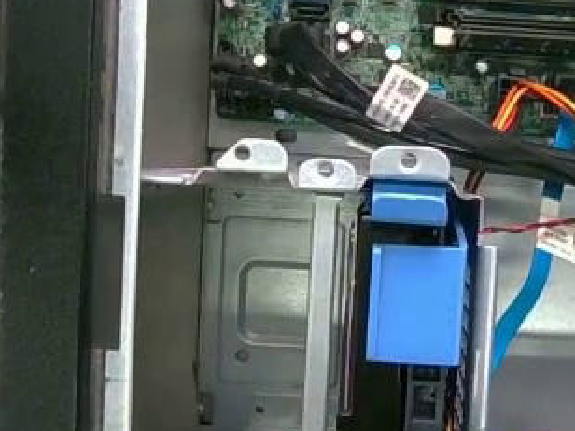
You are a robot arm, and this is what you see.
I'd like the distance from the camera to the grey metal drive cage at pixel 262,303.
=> It's about 32.3 centimeters away.
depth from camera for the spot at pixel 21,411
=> Maybe 15.7 centimeters.
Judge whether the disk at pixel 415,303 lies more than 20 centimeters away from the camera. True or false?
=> False.
